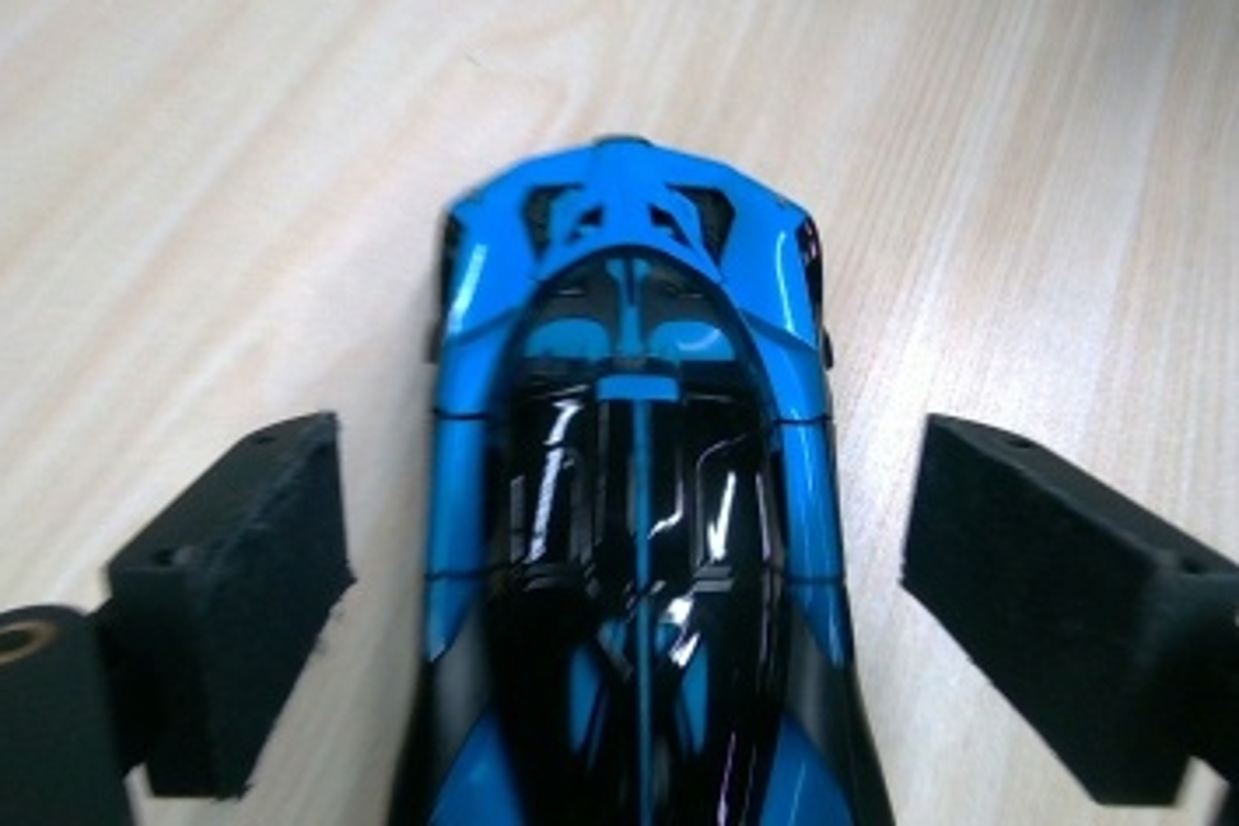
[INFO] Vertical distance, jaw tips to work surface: 0.03 m
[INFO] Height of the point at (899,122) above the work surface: 0.00 m
